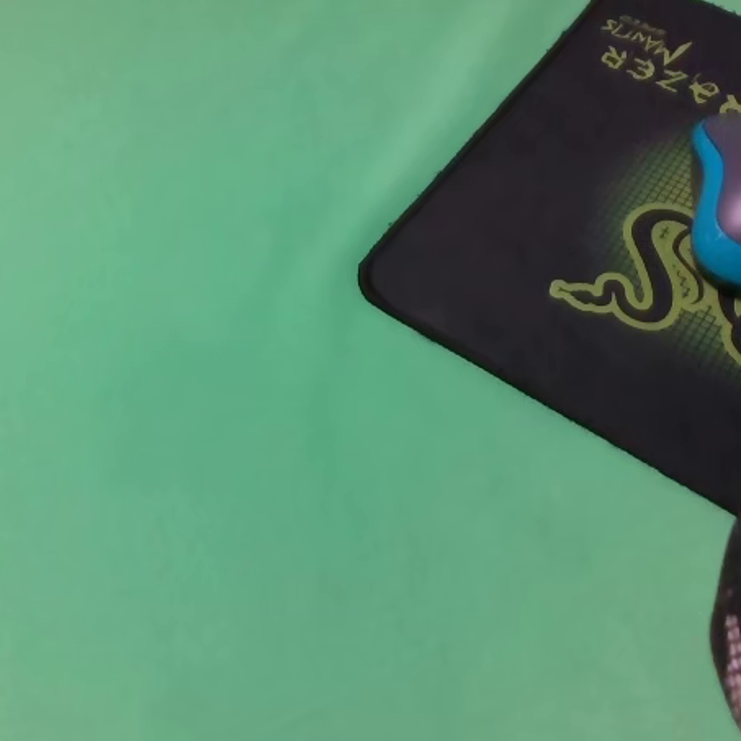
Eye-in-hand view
Measured against the claw, the mouse lies right.
The gripper's remaining advance to be level with the mouse is 12.5in.
